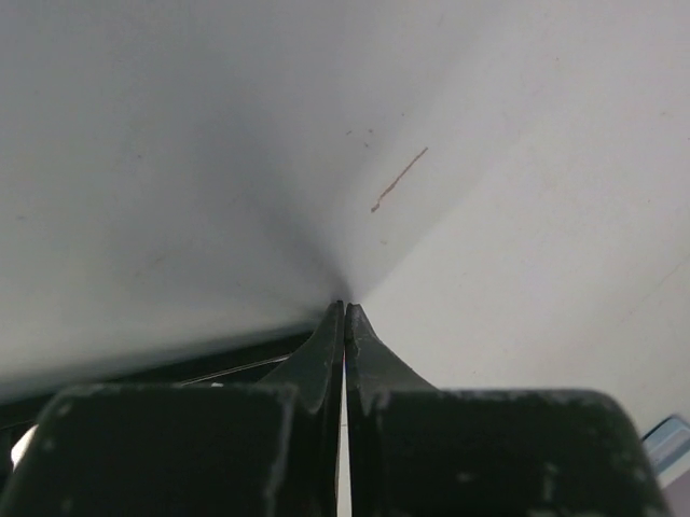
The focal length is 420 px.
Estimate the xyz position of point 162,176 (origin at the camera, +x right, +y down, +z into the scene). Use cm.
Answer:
(-4.5, -2.0, 10.0)

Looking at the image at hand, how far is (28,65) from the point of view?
3.11 inches

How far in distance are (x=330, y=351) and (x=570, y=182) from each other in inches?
4.74

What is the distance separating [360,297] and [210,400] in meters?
0.12

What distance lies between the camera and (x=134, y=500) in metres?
0.03

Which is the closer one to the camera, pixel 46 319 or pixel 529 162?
pixel 46 319

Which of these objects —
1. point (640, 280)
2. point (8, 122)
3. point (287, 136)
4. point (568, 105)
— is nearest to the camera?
point (8, 122)

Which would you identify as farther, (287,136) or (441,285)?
(441,285)

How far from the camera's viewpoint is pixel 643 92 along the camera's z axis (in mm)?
148

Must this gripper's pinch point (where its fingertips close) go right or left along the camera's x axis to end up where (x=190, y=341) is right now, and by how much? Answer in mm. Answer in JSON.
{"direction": "left", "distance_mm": 48}

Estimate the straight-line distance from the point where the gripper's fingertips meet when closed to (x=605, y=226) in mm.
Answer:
126

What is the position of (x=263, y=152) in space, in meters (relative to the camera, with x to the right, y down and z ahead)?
(-0.022, -0.028, 0.107)

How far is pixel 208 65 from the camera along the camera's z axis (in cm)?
9.1

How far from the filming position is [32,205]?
0.303 ft

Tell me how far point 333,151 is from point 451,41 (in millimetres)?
42

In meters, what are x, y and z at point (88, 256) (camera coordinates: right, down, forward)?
(-0.065, -0.001, 0.104)

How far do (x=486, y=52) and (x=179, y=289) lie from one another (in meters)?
0.11

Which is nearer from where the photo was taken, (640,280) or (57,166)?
(57,166)

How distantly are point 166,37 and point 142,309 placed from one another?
7.1 cm

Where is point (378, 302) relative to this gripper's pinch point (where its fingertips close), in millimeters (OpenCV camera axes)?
(13, -3, 7)

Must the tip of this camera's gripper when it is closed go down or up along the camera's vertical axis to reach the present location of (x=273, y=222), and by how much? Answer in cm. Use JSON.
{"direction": "up", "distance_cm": 2.9}

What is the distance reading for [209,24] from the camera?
0.09 m

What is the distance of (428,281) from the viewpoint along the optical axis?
160mm

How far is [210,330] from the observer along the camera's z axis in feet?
0.43

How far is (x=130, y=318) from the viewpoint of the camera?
0.12 metres

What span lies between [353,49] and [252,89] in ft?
0.09

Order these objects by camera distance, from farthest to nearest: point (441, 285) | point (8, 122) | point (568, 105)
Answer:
1. point (441, 285)
2. point (568, 105)
3. point (8, 122)
